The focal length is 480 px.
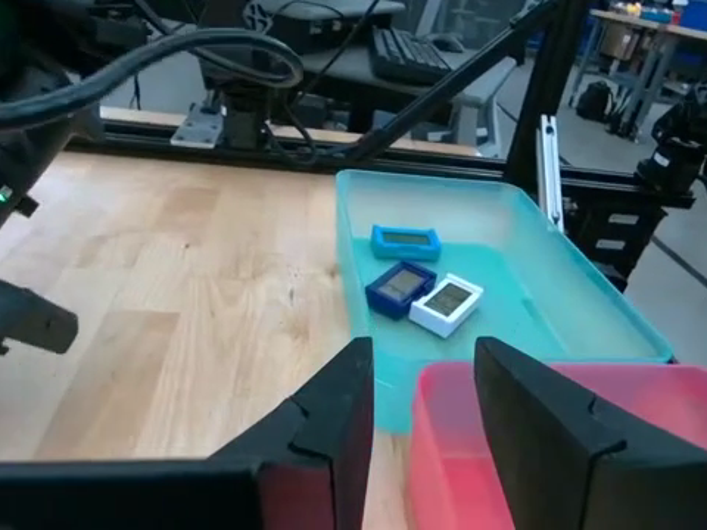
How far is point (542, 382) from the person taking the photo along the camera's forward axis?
7.8cm

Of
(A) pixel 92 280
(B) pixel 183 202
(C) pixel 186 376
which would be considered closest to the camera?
(C) pixel 186 376

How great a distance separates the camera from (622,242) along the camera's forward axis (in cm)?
68.2

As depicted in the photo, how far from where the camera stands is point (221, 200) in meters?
0.506

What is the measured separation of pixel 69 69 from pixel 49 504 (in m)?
0.299

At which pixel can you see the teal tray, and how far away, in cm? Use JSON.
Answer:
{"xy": [550, 252], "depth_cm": 40.5}

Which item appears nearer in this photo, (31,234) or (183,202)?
(31,234)

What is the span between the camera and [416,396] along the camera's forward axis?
0.759 ft

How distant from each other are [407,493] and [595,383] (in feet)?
0.396

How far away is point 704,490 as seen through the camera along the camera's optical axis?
1.54 inches

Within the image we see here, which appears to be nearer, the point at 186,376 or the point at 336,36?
the point at 186,376

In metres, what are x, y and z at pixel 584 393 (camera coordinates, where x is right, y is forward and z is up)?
(0.037, 0.073, -0.020)

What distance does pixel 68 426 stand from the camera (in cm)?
26.4

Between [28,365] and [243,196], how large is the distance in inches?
10.86

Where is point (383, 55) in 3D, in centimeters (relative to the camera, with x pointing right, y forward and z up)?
(5.2, 80.4, 35.4)

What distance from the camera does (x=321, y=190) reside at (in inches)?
22.02

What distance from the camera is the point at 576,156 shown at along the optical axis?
3.008m

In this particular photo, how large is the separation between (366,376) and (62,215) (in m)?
0.451
